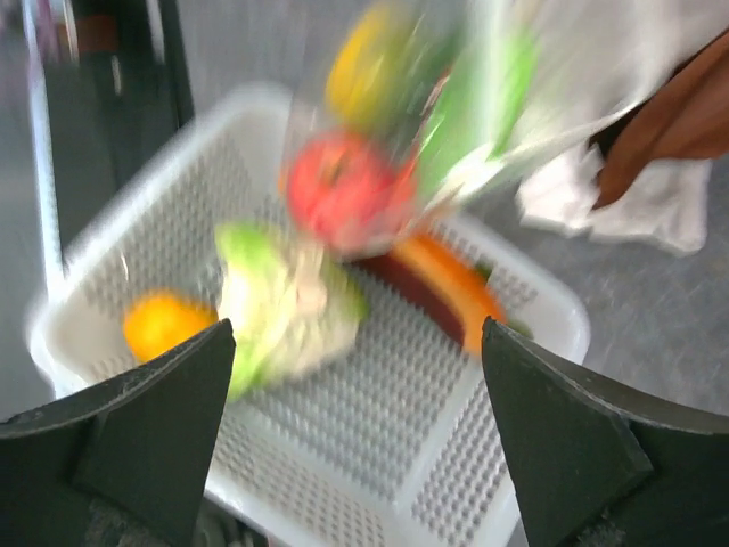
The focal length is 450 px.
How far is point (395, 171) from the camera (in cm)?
28.1
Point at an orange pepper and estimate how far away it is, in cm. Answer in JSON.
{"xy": [165, 323], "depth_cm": 32.9}
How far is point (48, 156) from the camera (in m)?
0.412
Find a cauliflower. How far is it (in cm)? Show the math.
Position in the image: (291, 302)
Edge pixels: (282, 230), (301, 377)
Size in pixels = √((301 − 282)² + (377 − 230)²) = 148 px
Real size ≈ 11.5 cm
Distance from the camera = focal length × real size / size in pixels = 450 × 11.5 / 148 = 35.0 cm
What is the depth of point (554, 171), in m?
0.484
